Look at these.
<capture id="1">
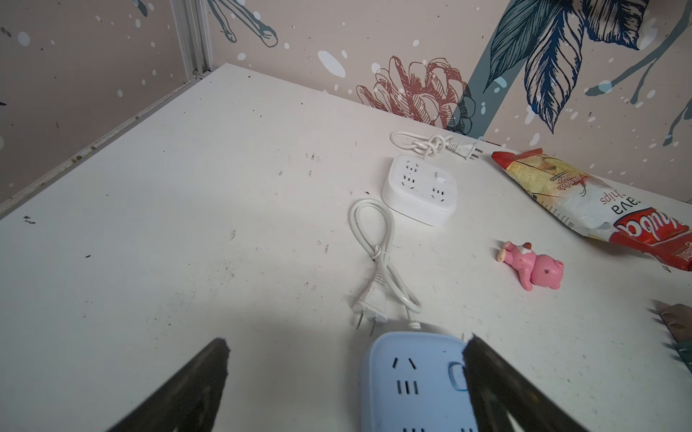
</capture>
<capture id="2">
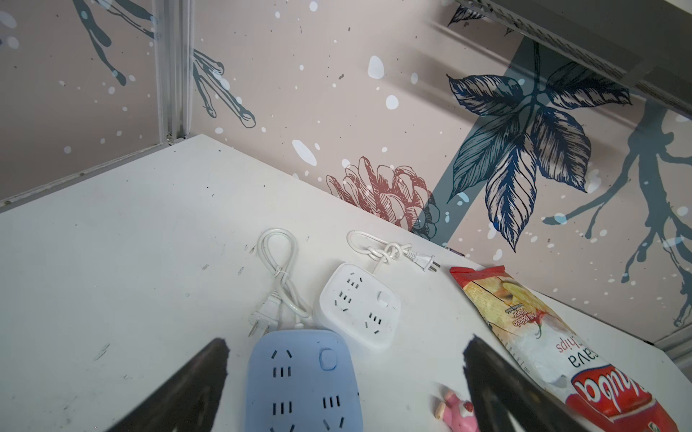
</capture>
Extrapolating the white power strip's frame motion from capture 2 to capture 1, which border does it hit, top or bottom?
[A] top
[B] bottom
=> A
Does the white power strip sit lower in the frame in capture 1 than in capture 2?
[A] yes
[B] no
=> B
